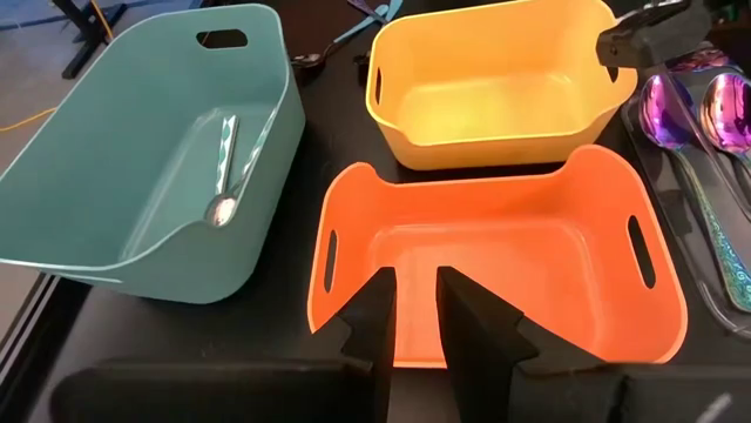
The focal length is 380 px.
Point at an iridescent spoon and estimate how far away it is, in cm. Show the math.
Location: (725, 103)
Edges: (725, 73), (725, 152)
Size in pixels = 152 − 73 = 79 px
True size ≈ 6.5 cm
Depth = focal length × true size / size in pixels = 380 × 6.5 / 79 = 31.3 cm
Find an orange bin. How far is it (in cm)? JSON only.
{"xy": [530, 233], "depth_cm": 30.5}
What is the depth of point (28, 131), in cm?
208.6
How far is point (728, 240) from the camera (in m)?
0.275
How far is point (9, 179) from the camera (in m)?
0.291
